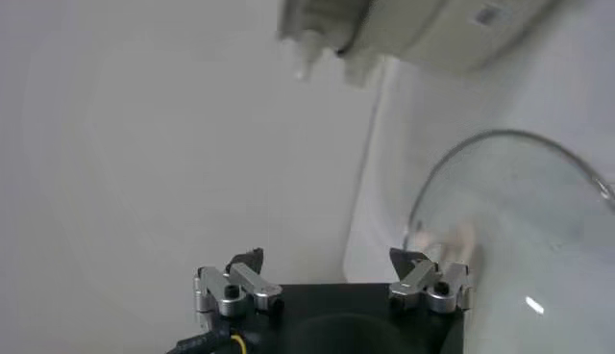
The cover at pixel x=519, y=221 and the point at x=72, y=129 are 73.7cm apart.
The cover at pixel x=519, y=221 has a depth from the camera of 26.1cm.
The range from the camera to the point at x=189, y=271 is 71.8cm.
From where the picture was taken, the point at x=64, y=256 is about 67.8cm away.
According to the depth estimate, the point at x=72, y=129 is 60.7cm from the camera.
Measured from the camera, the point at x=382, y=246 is 52.9cm away.
